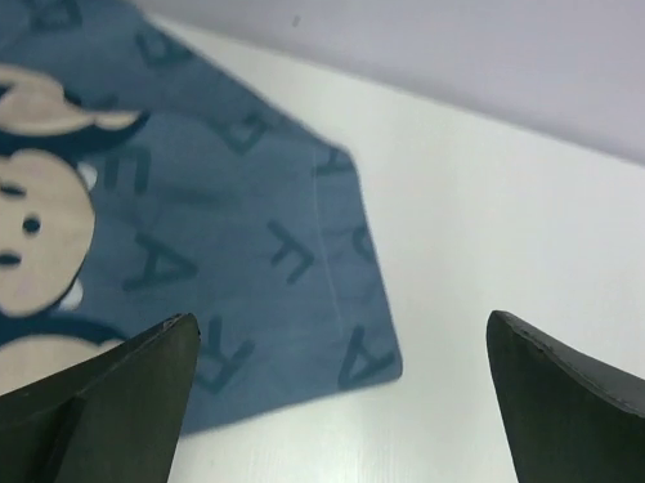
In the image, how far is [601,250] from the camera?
1.975ft

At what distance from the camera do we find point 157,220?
45.3 cm

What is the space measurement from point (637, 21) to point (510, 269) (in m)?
0.262

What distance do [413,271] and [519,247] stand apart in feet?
0.462

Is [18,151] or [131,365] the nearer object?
[131,365]

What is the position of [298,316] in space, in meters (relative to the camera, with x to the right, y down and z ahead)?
(-0.022, 0.069, 0.463)

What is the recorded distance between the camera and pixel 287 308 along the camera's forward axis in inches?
18.22

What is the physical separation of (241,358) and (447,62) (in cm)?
35.8

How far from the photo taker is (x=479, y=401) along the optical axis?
48.9 cm

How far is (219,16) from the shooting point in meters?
0.496

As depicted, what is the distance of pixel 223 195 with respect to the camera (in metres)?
0.477

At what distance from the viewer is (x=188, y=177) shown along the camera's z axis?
473mm

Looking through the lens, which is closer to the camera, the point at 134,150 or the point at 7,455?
the point at 7,455

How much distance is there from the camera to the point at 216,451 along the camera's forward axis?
16.14 inches

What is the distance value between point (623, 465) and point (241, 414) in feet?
1.264

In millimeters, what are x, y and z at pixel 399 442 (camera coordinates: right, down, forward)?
(71, 185, 455)

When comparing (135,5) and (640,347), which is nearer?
(135,5)

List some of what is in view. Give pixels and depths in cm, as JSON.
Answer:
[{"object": "placemat", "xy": [177, 233], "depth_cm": 45.4}]
